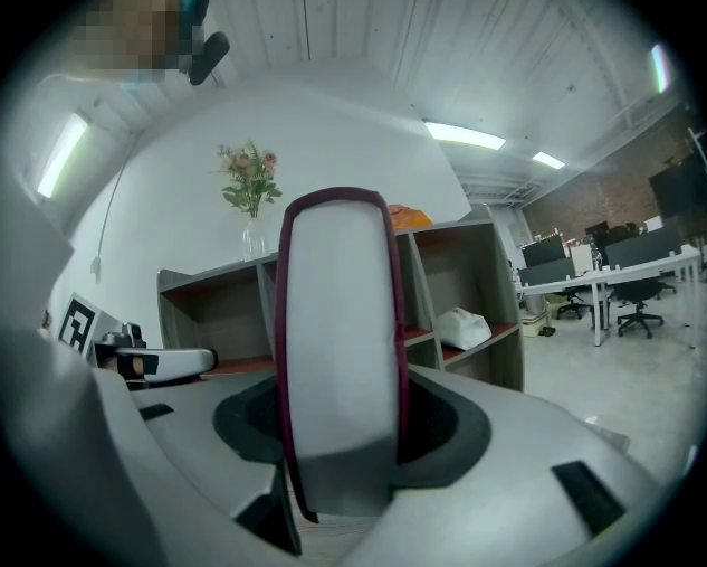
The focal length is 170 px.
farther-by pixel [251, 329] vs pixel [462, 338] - 10.2cm.
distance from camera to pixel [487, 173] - 222.3cm.
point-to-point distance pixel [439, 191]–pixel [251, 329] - 72.1cm.
